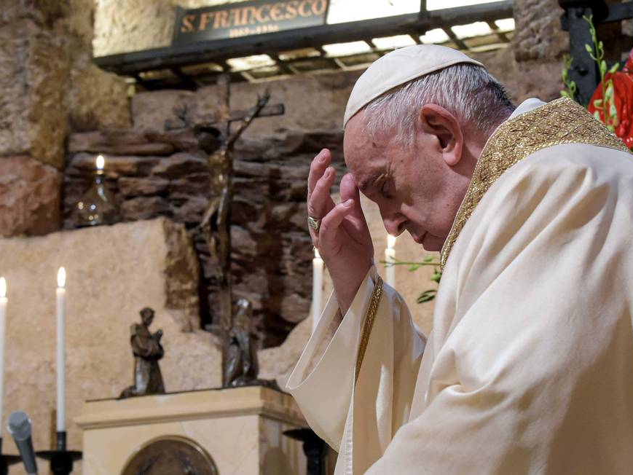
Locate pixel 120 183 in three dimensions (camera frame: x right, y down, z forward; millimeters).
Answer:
(-851, -233, 5240)

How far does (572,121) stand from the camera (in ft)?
5.53

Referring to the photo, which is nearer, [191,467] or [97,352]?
[191,467]

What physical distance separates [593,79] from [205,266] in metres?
2.21

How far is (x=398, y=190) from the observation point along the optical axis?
1.81m

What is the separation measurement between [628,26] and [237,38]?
7.31ft

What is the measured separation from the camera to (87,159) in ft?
17.1

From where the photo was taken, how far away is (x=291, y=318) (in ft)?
16.1

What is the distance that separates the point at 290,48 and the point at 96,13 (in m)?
1.05

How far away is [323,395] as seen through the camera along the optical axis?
2.10 meters

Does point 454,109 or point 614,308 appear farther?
point 454,109

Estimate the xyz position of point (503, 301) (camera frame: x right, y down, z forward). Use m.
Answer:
(0.22, 0.08, 1.42)

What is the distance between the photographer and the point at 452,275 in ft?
5.21

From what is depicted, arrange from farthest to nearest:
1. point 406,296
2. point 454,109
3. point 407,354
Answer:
1. point 406,296
2. point 407,354
3. point 454,109

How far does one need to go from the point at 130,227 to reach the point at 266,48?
3.32ft

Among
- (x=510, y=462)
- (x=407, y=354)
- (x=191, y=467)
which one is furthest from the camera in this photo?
(x=191, y=467)

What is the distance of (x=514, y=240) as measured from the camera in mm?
1492

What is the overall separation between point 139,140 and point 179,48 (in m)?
0.46

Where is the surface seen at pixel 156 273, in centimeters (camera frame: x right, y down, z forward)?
(-63, 14, 471)

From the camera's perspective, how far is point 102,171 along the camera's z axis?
490cm

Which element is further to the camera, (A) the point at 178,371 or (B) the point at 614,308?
(A) the point at 178,371

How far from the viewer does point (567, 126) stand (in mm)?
1673

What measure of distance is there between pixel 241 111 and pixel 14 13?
123cm
